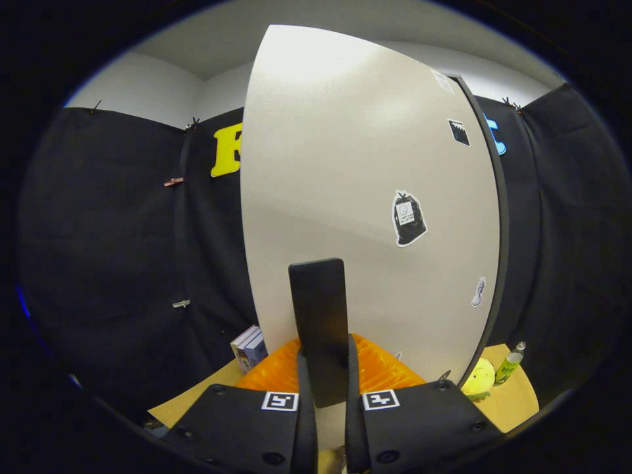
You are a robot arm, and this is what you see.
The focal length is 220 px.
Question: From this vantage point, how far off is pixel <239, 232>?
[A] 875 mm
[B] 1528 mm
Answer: A

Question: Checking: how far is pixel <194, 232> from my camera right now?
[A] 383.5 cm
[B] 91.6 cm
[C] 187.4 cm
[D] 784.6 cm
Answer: B

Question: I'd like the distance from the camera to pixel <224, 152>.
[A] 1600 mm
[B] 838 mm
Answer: B

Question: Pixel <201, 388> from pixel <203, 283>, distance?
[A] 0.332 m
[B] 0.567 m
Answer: B

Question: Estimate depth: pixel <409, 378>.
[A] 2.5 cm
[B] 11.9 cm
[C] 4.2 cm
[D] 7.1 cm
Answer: D

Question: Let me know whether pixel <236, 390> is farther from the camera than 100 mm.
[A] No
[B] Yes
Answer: A

